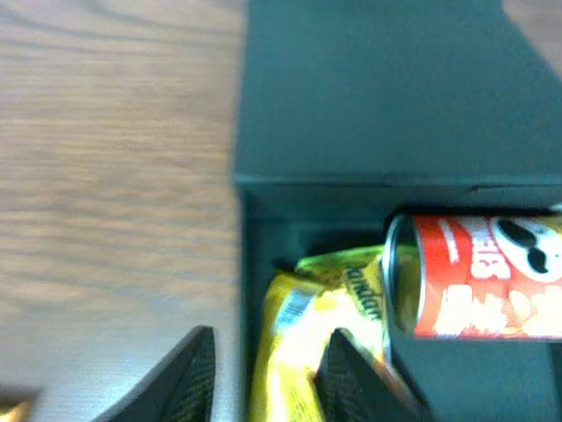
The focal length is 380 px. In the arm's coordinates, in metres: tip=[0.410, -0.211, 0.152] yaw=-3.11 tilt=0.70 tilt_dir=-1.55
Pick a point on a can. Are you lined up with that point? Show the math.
Can: at (495, 277)
Spot straight below the gripper: (265, 322)
Gap right in the image: about 0.113 m
Gap up in the image: about 0.023 m
Image right, in the arm's axes = (cos(yaw), sin(yaw)) = (cos(-3.11), sin(-3.11)) = (-1.000, -0.032)
Image up, in the arm's axes = (-sin(yaw), cos(yaw)) = (0.032, -1.000)
Move = gap right * image right + gap up * image up = 0.113 * (-1.000, -0.032) + 0.023 * (0.032, -1.000) = (-0.112, -0.027) m
Target = tip + move = (0.410, -0.211) + (-0.112, -0.027) = (0.298, -0.238) m
Length of the move = sqrt((-0.112)^2 + (-0.027)^2) = 0.115 m
Lined up (within 0.02 m)? 0.115 >= 0.02, so no
